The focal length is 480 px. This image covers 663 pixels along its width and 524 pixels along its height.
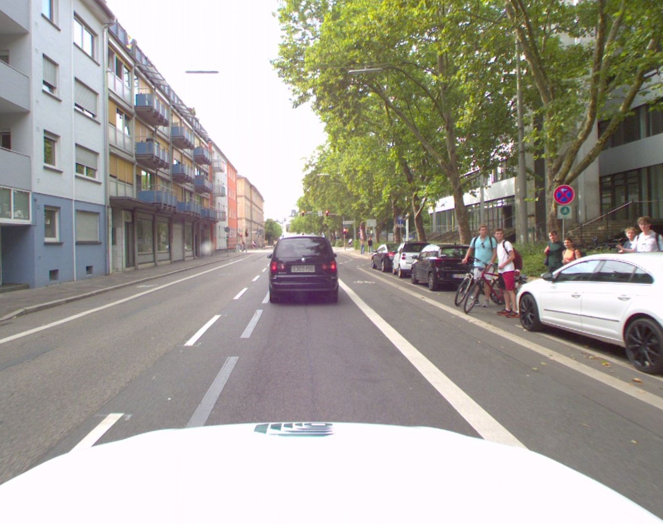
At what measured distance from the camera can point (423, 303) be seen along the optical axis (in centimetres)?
1234

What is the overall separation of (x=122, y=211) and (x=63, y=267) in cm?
684

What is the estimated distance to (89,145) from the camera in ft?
66.6

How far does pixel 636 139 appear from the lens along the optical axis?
119 feet

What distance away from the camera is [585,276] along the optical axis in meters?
7.40

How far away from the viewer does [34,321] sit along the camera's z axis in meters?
10.2

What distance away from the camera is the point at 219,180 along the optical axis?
56448 millimetres

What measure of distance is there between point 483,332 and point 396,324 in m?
1.51

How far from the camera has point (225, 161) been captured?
6131 cm

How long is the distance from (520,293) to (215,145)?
4778cm

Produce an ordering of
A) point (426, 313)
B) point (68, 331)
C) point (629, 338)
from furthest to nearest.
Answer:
point (426, 313) → point (68, 331) → point (629, 338)

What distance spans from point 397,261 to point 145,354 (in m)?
16.0

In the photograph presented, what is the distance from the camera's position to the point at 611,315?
6.76 meters

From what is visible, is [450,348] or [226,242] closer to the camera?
[450,348]

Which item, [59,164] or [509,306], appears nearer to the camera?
[509,306]

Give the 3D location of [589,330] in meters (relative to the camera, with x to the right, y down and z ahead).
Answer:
(3.55, 0.93, 7.21)

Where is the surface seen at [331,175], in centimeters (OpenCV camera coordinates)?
(-41, -958, 5389)

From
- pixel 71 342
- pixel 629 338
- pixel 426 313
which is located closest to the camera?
pixel 629 338

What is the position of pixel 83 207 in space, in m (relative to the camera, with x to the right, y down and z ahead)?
(-10.81, -2.29, 19.75)

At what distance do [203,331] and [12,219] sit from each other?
35.4 feet

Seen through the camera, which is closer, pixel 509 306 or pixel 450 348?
pixel 450 348

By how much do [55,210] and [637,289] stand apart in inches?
730

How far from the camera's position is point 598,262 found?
7293mm
